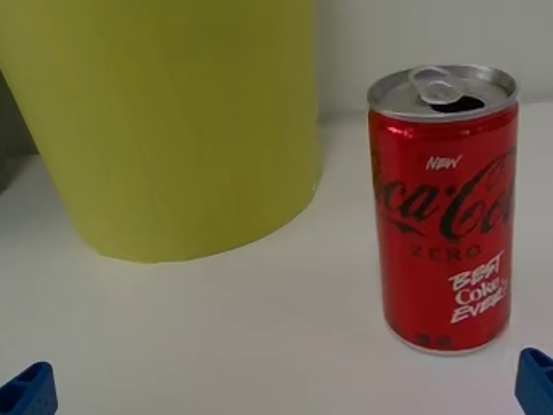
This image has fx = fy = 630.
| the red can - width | 4.9 centimetres |
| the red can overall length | 11.1 centimetres |
